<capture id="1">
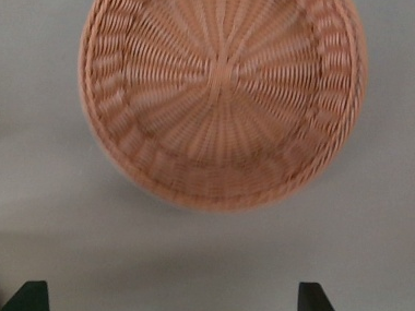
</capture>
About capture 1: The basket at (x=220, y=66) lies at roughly 18 inches from the camera.
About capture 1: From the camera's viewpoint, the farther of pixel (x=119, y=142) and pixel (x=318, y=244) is pixel (x=318, y=244).
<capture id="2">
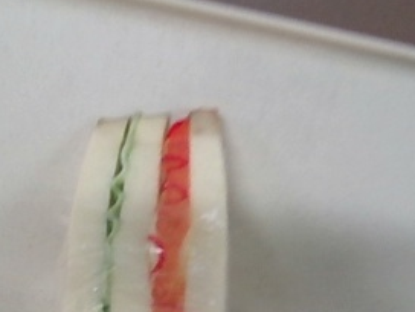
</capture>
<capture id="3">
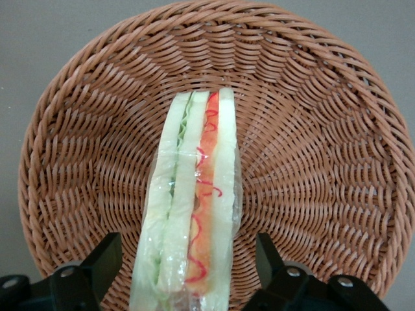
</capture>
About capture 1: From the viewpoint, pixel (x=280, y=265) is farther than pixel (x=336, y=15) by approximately 6 inches.
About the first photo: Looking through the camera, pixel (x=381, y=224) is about 21 inches away.
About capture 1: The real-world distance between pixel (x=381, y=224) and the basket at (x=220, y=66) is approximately 11 inches.
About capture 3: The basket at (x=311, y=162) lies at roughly 8 inches from the camera.
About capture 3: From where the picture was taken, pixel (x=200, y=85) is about 8 inches away.
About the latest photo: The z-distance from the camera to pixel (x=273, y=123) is 8 inches.
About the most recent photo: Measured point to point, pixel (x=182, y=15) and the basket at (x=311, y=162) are 6 inches apart.
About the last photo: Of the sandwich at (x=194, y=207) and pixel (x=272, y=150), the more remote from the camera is pixel (x=272, y=150).
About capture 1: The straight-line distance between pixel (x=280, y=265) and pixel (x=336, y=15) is 13 inches.
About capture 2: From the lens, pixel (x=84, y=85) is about 9 inches away.
